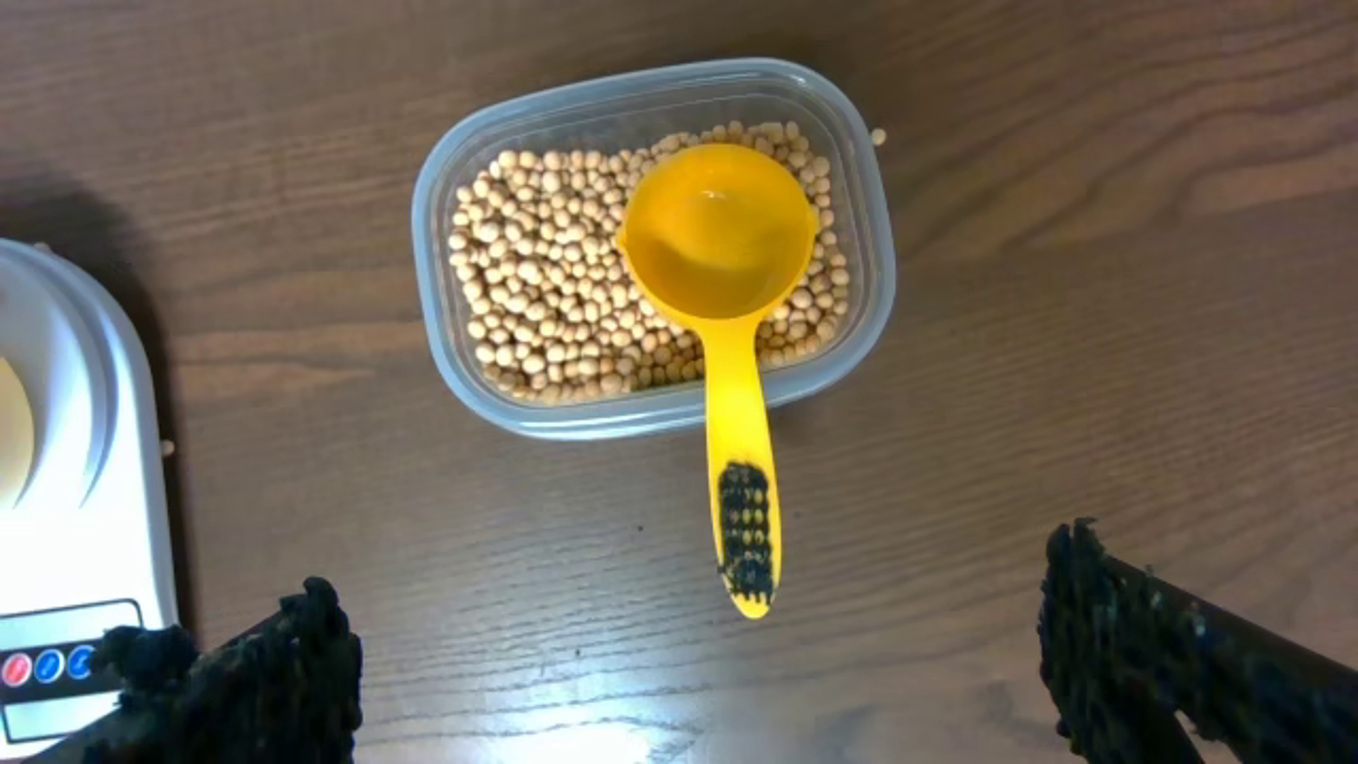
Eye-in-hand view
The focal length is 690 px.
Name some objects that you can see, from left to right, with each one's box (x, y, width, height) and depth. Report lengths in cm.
white kitchen scale: [0, 240, 178, 520]; 28.4 cm
clear plastic container: [412, 59, 483, 380]; 24.4 cm
yellow plastic scoop: [620, 144, 197, 474]; 24.9 cm

